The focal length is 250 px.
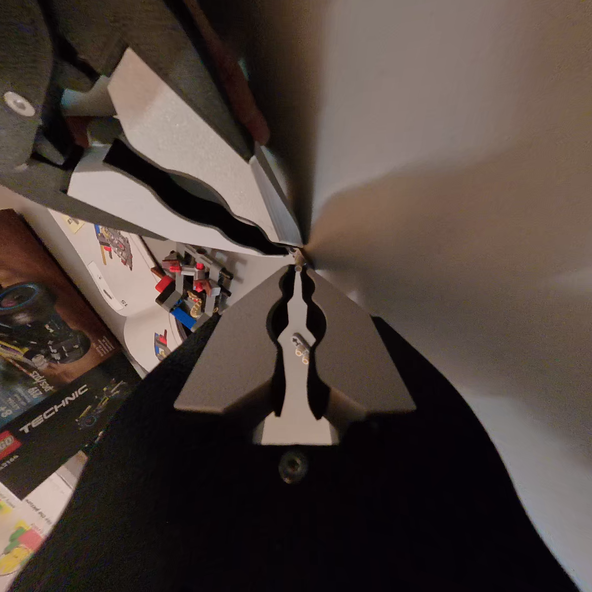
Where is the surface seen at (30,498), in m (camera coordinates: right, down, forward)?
(-0.321, 0.245, 0.301)

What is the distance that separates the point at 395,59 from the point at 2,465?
1.352 feet

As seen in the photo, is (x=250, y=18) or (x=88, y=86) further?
(x=250, y=18)

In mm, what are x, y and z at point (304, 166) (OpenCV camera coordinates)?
(5, -68, 131)

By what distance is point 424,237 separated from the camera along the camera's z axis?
12.3 centimetres

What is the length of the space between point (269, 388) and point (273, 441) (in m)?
0.24

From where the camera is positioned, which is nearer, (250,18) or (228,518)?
(228,518)

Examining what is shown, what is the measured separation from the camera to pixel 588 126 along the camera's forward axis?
8.6cm

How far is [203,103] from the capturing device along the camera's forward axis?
0.07 m

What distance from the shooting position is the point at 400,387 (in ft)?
0.23

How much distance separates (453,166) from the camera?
106 millimetres

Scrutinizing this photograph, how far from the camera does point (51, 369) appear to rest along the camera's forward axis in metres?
0.26

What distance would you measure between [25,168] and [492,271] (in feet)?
0.63

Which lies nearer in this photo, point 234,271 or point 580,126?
point 580,126

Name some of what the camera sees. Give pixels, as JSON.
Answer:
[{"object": "tan pin", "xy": [298, 266]}]

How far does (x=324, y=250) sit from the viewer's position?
148 mm

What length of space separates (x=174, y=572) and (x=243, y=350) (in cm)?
5.0

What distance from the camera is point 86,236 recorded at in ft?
0.79
